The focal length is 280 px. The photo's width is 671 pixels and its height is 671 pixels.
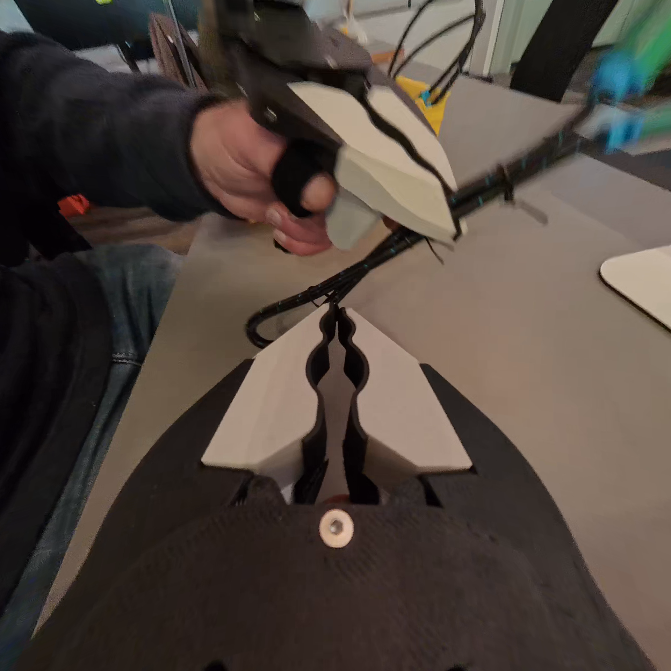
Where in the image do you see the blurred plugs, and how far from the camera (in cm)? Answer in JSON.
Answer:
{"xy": [624, 120], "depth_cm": 10.7}

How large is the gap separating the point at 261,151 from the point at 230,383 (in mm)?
127

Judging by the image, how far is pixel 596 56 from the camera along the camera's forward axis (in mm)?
3774

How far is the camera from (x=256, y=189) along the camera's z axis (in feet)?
0.605

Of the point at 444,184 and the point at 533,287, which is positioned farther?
the point at 533,287

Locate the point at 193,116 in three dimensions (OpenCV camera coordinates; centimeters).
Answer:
(-9.5, -14.7, 18.9)

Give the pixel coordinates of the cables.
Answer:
[363, 268]

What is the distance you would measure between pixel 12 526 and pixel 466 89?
1.178 metres

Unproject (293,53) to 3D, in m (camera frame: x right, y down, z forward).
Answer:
(-0.020, -0.131, 0.130)

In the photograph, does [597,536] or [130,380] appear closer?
[597,536]

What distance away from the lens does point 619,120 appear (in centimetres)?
11.1

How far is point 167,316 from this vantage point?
28.7cm

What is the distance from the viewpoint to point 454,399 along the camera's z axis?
0.081 m

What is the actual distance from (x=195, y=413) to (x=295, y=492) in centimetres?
11.5

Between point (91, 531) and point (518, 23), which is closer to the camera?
point (91, 531)

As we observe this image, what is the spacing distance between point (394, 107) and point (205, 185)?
140 mm

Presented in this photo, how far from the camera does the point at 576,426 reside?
16.9cm

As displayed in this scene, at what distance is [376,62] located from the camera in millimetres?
1395

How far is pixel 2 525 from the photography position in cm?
18.9
